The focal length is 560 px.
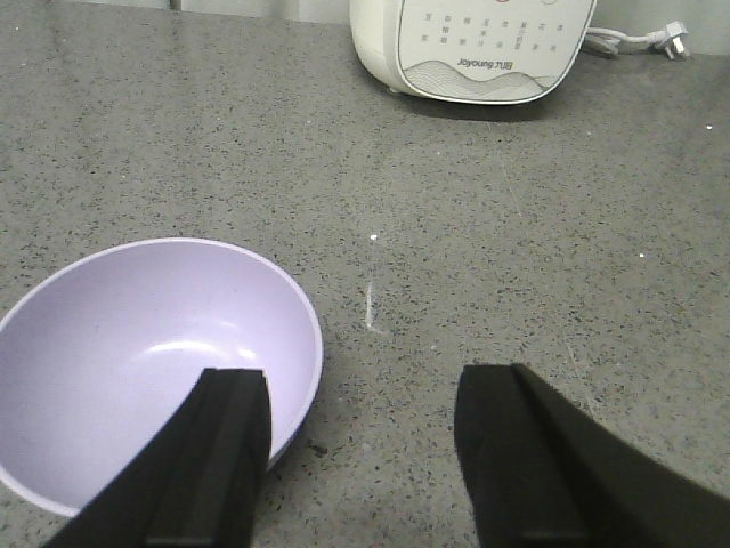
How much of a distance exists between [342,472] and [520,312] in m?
0.150

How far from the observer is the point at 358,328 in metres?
0.328

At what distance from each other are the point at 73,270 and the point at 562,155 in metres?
0.382

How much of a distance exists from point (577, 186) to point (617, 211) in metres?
0.036

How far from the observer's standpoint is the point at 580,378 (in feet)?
1.044

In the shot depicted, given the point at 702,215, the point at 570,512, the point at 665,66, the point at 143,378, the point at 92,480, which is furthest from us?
the point at 665,66

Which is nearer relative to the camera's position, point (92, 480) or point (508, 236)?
point (92, 480)

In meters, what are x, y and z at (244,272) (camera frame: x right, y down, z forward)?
(-0.060, 0.009, 0.283)

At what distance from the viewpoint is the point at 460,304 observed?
34.8 cm

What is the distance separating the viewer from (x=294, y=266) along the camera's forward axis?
0.357m

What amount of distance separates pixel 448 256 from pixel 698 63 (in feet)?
1.541

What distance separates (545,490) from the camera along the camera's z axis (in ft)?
0.259

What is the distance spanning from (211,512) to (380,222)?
0.328 meters

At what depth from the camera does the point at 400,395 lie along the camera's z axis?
0.299m

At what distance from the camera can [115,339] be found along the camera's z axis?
10.99 inches

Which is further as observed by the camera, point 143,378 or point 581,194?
point 581,194

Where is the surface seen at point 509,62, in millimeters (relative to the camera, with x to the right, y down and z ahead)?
(118, -157, 461)

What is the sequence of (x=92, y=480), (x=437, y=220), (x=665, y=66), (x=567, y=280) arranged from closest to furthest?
(x=92, y=480) < (x=567, y=280) < (x=437, y=220) < (x=665, y=66)

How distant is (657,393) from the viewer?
1.038ft

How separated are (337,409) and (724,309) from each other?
10.36 inches

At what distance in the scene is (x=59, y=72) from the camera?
1.619ft

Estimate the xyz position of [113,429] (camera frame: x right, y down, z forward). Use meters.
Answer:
(-0.112, 0.079, 0.255)

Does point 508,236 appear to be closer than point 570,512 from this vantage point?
No
